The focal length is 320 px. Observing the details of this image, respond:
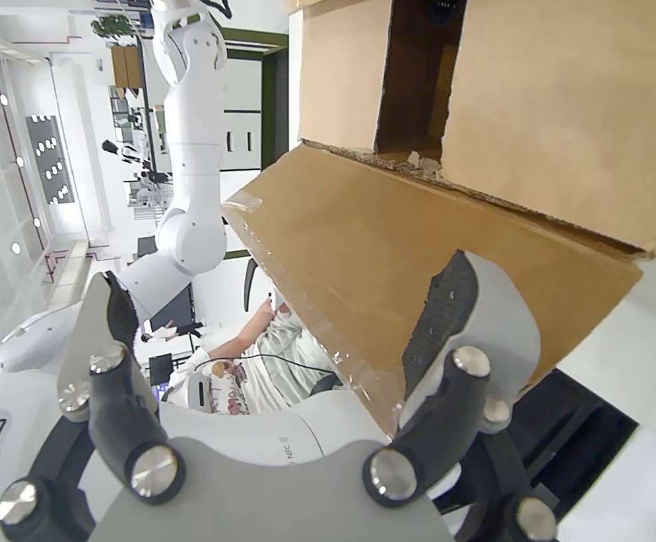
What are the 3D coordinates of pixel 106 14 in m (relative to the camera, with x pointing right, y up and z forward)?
(-3.433, 4.010, 4.090)

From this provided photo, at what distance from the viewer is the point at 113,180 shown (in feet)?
17.624

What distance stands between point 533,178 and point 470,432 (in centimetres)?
13.7

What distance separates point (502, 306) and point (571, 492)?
0.741m

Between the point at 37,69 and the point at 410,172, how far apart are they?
7562 mm

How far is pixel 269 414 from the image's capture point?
1.358 ft

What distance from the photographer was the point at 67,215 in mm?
5654

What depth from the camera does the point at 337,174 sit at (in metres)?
0.263

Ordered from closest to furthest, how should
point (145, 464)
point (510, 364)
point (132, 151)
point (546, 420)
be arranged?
point (145, 464) < point (510, 364) < point (546, 420) < point (132, 151)

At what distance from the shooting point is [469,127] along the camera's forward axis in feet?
0.593

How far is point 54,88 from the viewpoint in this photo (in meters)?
4.664

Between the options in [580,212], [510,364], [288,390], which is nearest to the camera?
[510,364]

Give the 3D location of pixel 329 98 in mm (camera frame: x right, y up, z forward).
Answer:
(0, 157, 280)

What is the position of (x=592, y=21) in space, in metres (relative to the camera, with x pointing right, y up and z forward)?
(0.106, 0.098, 0.120)

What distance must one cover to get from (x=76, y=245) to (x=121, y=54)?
240.62 inches

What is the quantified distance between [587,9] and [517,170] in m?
0.069

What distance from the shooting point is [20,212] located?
5044 millimetres

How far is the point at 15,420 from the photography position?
228mm

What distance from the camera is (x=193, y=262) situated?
522 millimetres

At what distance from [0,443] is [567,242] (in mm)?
400

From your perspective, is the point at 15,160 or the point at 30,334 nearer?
the point at 30,334

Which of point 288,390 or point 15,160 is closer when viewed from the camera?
point 288,390

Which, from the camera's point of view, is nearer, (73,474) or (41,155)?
(73,474)
